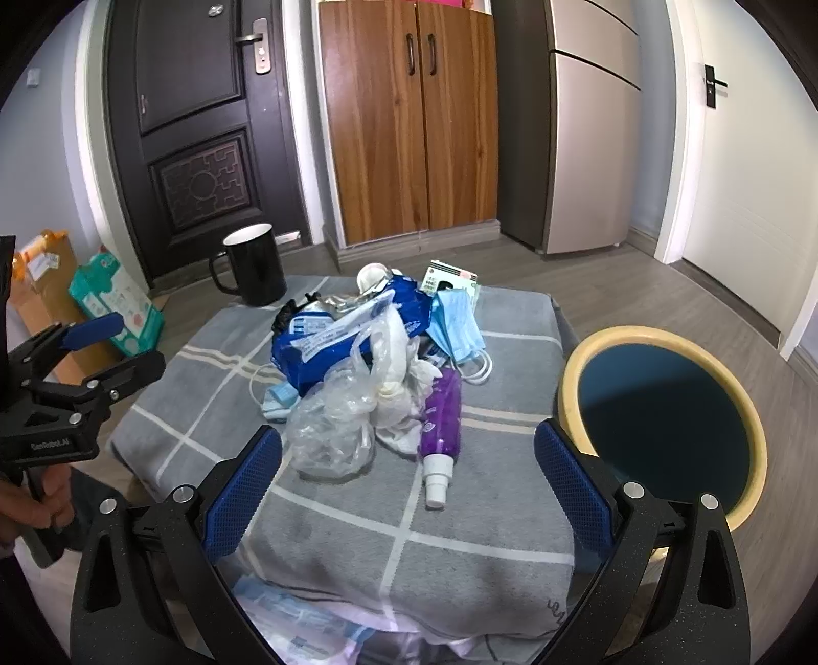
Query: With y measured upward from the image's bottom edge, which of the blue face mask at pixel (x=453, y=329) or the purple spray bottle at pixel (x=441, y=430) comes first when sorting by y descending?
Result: the blue face mask
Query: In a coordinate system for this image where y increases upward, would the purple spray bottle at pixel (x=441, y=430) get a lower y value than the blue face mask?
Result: yes
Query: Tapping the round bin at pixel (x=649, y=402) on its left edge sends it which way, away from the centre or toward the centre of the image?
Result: away from the centre
